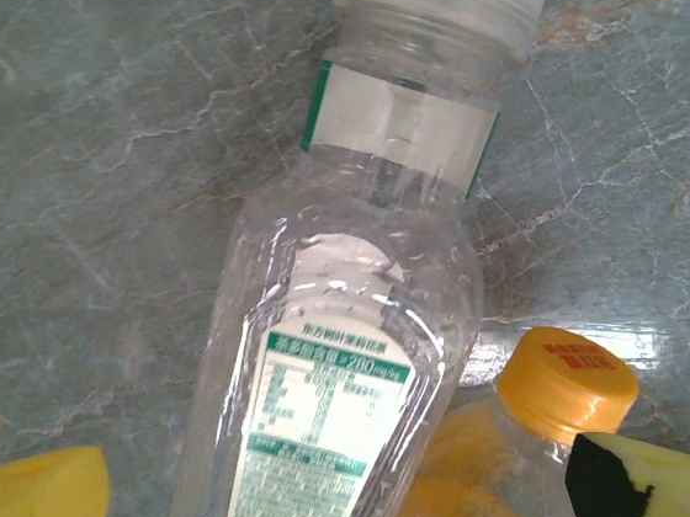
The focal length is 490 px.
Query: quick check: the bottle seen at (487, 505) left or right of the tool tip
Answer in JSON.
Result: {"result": "right"}
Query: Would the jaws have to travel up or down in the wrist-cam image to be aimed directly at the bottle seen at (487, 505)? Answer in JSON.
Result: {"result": "down"}
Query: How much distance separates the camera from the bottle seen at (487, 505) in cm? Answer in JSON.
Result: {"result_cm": 12.7}
